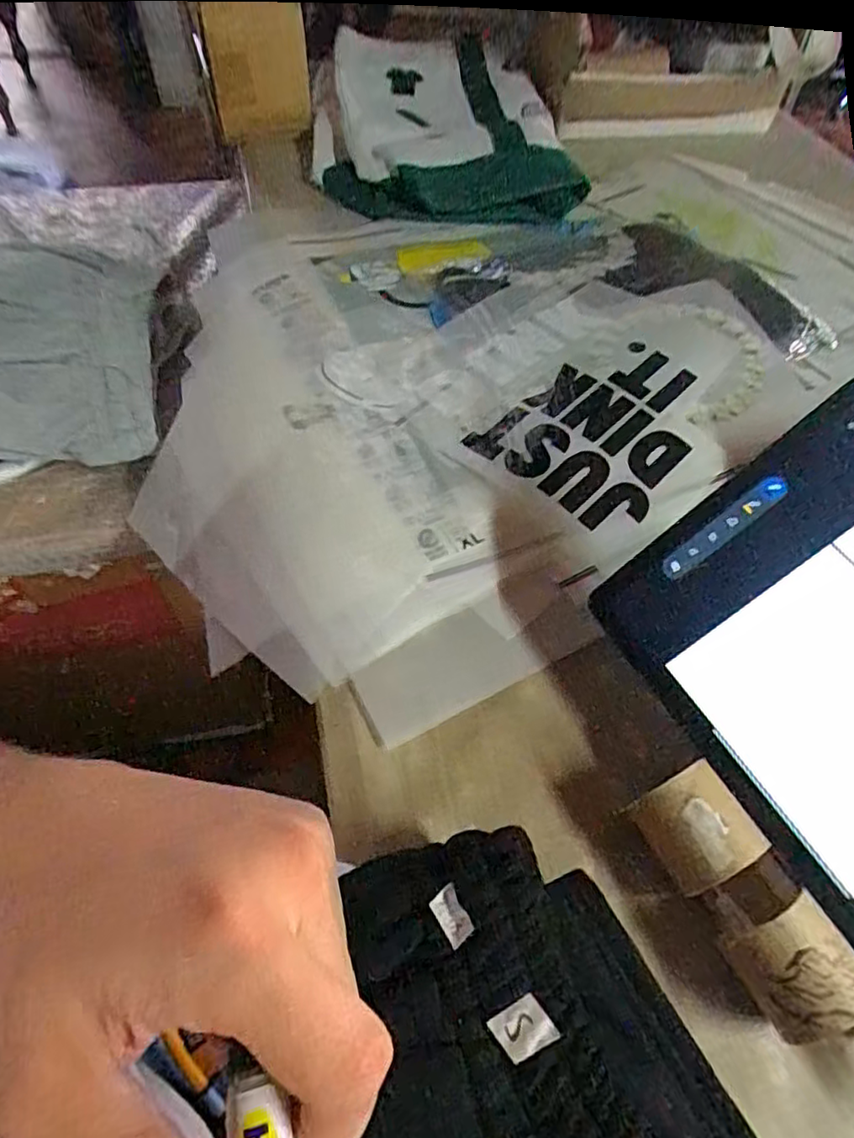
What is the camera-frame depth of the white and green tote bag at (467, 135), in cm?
66.3
